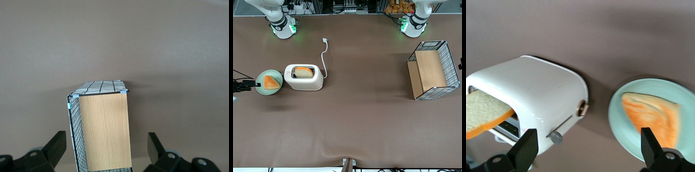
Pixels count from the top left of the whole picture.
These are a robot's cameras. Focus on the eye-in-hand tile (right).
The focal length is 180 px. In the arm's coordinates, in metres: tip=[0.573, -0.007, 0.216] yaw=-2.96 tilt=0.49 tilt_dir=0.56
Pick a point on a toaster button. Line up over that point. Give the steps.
Toaster button: pixel (556, 137)
Where the gripper would land: (646, 63)
Error right in the image ≈ -0.117 m
Error up in the image ≈ -0.109 m
Image right, in the arm's axes = (cos(yaw), sin(yaw)) = (cos(-2.96), sin(-2.96)) = (-0.984, -0.181)
Image up, in the arm's axes = (-sin(yaw), cos(yaw)) = (0.181, -0.984)
Move = error right * image right + error up * image up = -0.117 * (-0.984, -0.181) + (-0.109) * (0.181, -0.984) = (0.095, 0.128) m
Target = tip + move = (0.573, -0.007) + (0.095, 0.128) = (0.668, 0.121) m
Length of the move = sqrt(0.095^2 + 0.128^2) = 0.159 m
Lined up before moving (within 0.02 m)? 0.159 >= 0.02, so no
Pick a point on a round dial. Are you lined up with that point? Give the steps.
Round dial: pixel (584, 108)
Where the gripper would land: (646, 63)
Error right in the image ≈ -0.123 m
Error up in the image ≈ -0.106 m
Image right, in the arm's axes = (cos(yaw), sin(yaw)) = (cos(-2.96), sin(-2.96)) = (-0.984, -0.181)
Image up, in the arm's axes = (-sin(yaw), cos(yaw)) = (0.181, -0.984)
Move = error right * image right + error up * image up = -0.123 * (-0.984, -0.181) + (-0.106) * (0.181, -0.984) = (0.102, 0.127) m
Target = tip + move = (0.573, -0.007) + (0.102, 0.127) = (0.675, 0.120) m
Length of the move = sqrt(0.102^2 + 0.127^2) = 0.163 m
Lined up (within 0.02 m)? 0.163 >= 0.02, so no
